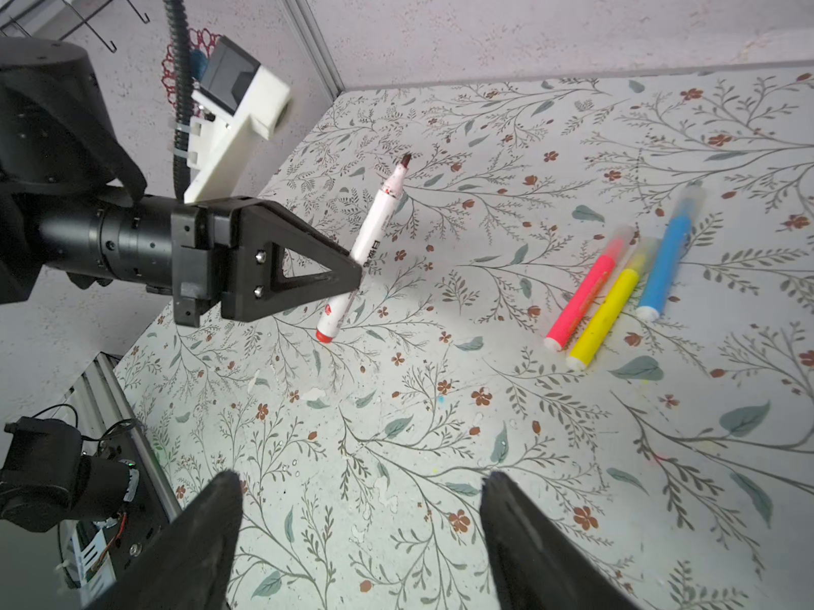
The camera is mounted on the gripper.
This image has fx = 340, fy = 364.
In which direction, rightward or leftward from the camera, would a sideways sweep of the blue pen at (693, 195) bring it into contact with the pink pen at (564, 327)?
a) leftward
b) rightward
a) leftward
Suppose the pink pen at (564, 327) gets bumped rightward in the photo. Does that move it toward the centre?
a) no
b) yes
a) no
